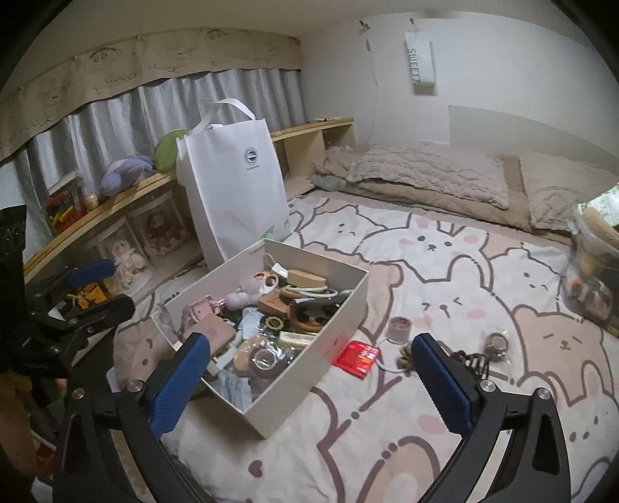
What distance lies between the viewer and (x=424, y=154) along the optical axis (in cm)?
84.5

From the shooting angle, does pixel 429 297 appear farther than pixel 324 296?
Yes

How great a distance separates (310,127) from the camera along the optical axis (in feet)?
3.12

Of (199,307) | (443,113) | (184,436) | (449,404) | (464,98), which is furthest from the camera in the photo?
(443,113)

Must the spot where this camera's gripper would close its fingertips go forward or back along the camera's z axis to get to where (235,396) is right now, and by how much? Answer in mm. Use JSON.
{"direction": "forward", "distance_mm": 147}

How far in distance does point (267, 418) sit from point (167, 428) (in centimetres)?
24.4

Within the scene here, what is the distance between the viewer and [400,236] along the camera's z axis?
683 mm

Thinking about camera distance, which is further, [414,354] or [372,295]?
[372,295]

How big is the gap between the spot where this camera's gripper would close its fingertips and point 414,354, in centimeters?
5.6

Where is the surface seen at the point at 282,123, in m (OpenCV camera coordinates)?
(-0.169, -0.815, 1.181)

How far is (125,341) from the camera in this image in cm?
44.3

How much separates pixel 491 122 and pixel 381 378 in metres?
1.23

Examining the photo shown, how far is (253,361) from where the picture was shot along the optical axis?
29.3cm

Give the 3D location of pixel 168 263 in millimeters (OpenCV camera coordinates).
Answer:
(-456, -8, 665)

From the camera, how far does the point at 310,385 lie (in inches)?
13.29

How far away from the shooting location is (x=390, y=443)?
0.819 feet

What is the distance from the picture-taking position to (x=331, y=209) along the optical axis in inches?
34.38

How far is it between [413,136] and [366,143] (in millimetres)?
294

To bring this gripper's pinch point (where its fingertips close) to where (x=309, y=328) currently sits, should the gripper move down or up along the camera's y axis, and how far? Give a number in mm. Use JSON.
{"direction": "down", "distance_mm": 64}

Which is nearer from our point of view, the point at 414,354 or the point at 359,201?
the point at 414,354

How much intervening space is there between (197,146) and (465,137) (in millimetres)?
1181

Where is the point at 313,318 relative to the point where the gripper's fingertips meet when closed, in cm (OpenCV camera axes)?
(0.2, 5.2, 27.3)

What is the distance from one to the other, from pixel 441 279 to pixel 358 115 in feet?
3.71

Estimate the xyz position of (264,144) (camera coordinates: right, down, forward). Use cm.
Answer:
(-12.4, -32.0, 56.3)

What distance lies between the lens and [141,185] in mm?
483

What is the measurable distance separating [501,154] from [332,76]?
1.03m

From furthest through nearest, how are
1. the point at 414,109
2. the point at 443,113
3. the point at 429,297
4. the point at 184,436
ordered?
1. the point at 414,109
2. the point at 443,113
3. the point at 429,297
4. the point at 184,436
